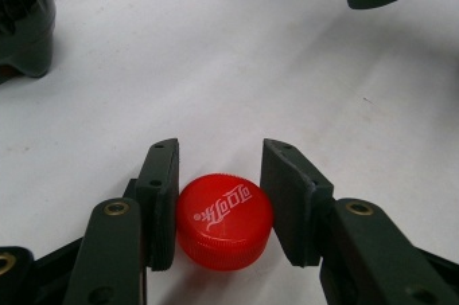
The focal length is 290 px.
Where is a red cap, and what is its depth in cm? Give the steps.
Position in the image: (224, 221)
Edges: (224, 173), (224, 270)
Apparent size = 270 - 173 = 97 px
Physical size ≈ 2.8 cm
Depth = focal length × physical size / apparent size = 290 × 2.8 / 97 = 8.4 cm
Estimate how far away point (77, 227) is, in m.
0.105
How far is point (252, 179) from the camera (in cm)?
12.7
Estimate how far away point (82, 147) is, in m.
0.123
